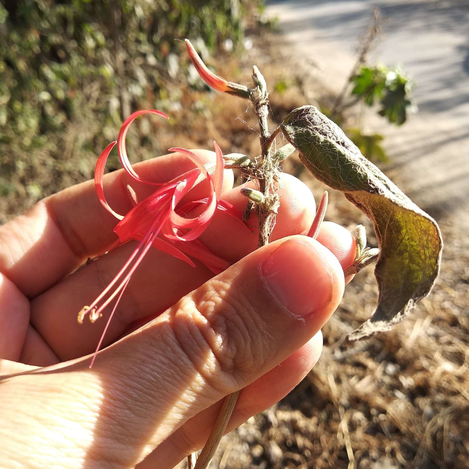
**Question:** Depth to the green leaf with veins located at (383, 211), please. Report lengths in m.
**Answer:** ~0.128 metres.

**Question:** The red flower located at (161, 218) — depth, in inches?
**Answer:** ~5.3 inches.

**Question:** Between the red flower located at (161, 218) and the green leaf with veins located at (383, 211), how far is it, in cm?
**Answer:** ~5.1 centimetres.

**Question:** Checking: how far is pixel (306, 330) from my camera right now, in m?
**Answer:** ~0.147 metres.

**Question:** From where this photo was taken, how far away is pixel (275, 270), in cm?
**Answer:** ~14.2 centimetres.

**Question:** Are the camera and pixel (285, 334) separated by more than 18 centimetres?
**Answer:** No.

